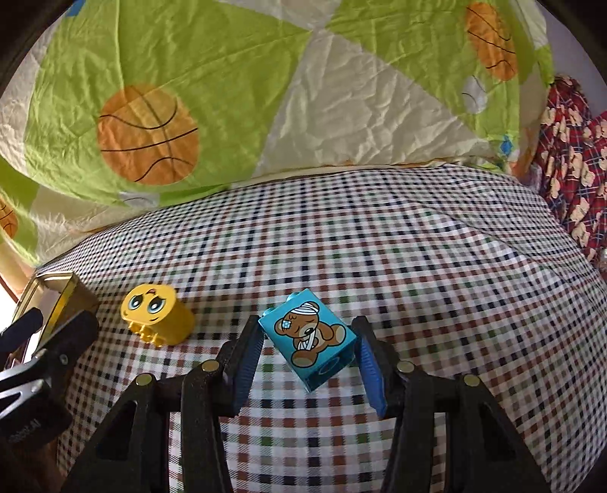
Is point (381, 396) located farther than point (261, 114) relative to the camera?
No

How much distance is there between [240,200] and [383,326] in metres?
0.243

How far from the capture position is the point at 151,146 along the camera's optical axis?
0.225 metres

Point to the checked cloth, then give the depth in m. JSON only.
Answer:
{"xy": [417, 266], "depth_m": 0.183}

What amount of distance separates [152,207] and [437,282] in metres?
0.397

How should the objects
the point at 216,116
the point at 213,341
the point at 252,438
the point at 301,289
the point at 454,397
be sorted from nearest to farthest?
the point at 454,397 < the point at 252,438 < the point at 213,341 < the point at 301,289 < the point at 216,116

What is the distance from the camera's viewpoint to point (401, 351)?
134mm

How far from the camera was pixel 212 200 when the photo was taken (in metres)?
0.314

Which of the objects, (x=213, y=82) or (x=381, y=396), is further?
(x=213, y=82)

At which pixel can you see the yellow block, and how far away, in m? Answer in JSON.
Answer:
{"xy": [156, 317], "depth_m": 0.137}

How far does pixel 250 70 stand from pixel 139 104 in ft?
0.477

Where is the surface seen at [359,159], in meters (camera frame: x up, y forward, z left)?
(0.142, 0.300, -0.074)

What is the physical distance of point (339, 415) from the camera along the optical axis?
0.364ft

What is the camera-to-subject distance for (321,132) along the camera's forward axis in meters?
0.265

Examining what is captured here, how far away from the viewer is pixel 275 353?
0.475 feet

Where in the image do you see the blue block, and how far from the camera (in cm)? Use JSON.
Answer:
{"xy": [309, 343], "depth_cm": 9.7}

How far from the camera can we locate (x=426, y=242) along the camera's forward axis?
0.662ft

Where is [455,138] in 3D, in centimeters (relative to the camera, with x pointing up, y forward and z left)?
(19.3, 27.3, -23.4)

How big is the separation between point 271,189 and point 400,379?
28.9 cm

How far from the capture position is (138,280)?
0.697 feet
